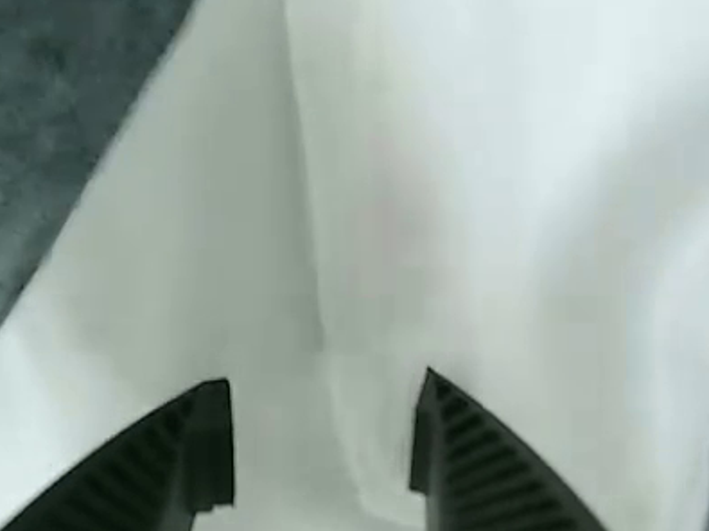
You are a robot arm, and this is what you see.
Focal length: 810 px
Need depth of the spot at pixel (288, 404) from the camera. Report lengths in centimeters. around 14.0 centimeters
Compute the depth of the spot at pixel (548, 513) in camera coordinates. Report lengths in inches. around 3.6 inches
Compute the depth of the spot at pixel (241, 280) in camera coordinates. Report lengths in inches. around 5.3 inches
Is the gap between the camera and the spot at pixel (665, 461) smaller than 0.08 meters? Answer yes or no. no
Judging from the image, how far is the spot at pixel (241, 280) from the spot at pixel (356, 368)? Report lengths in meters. around 0.025 meters
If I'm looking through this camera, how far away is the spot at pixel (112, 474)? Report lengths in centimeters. around 10.3 centimeters
